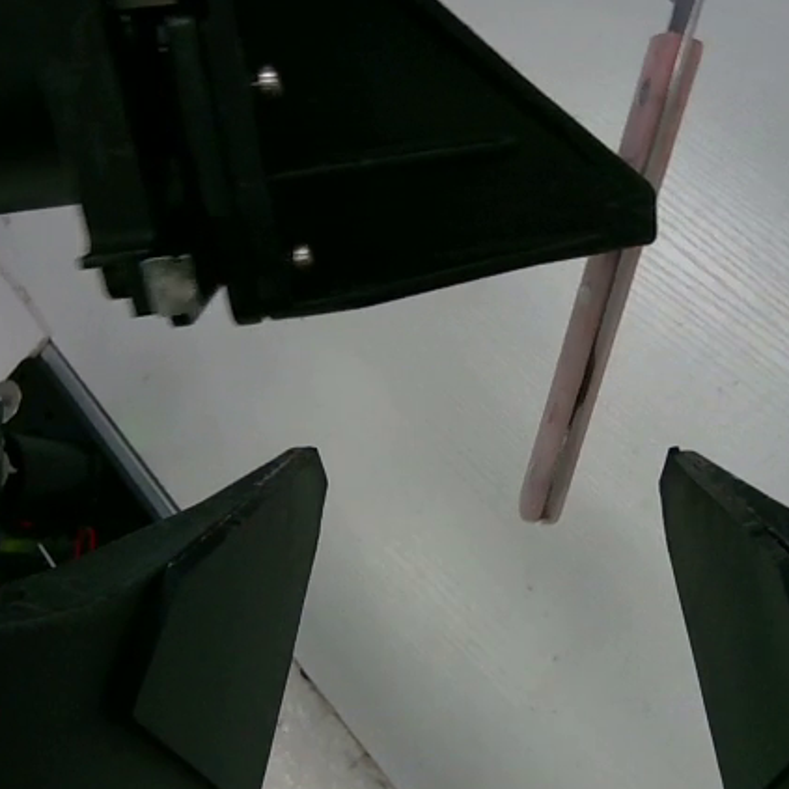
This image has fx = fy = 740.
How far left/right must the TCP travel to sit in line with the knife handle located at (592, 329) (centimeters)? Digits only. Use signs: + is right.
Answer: +2.4
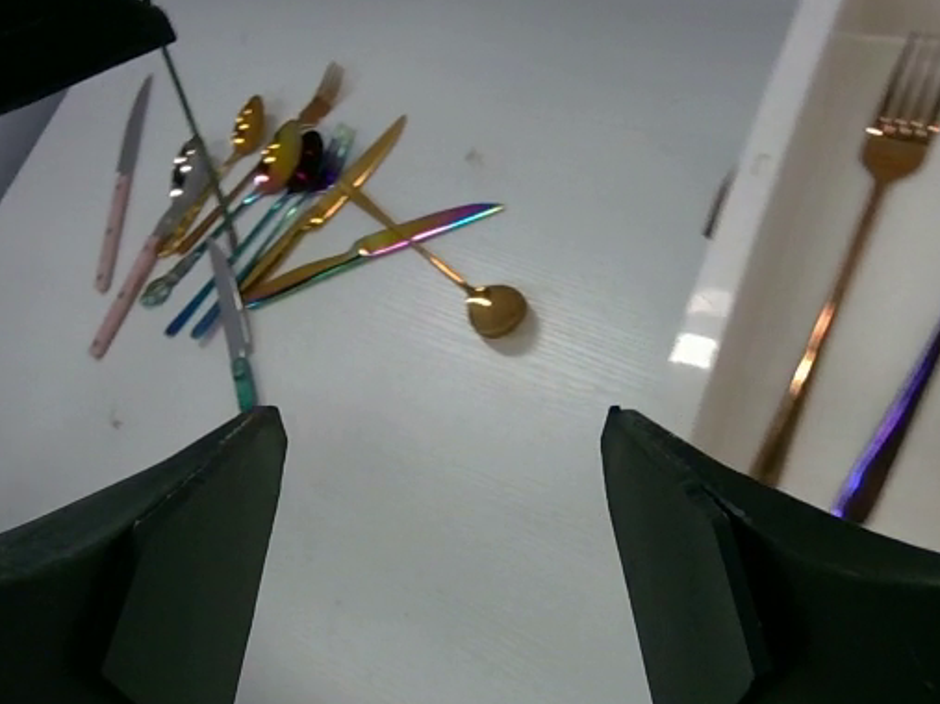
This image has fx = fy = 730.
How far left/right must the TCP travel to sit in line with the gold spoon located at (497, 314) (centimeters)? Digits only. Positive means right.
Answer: +3.8
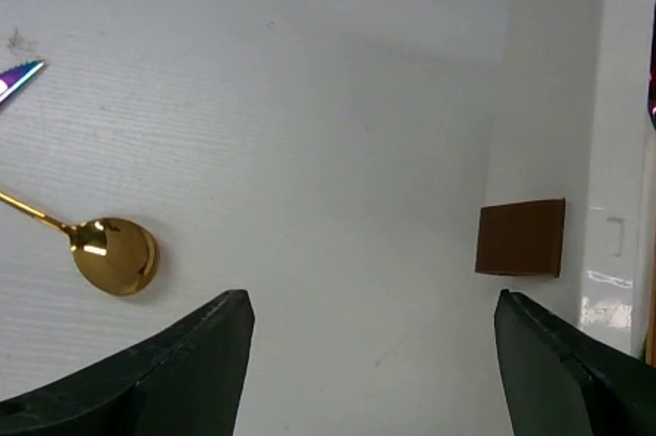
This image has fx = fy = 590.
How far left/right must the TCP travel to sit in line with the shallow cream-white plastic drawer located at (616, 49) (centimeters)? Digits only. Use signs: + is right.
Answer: +5.9
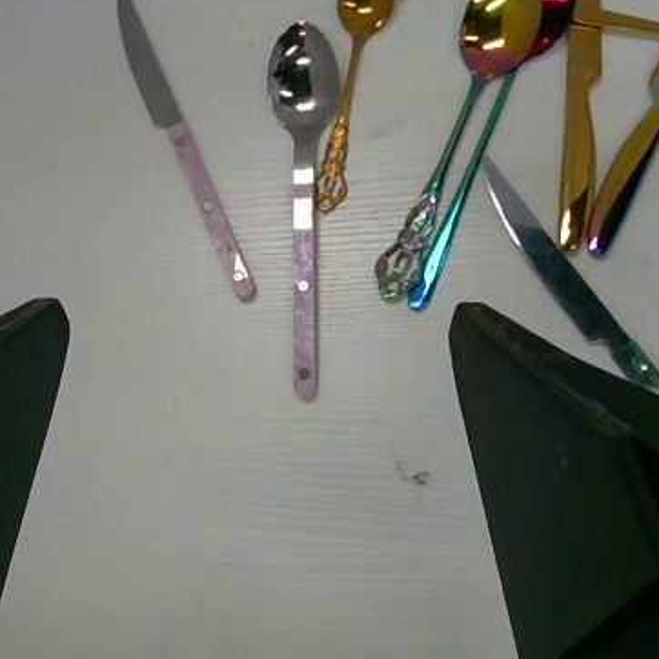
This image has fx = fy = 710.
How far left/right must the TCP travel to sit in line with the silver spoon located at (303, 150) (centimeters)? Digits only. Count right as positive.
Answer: +1.5
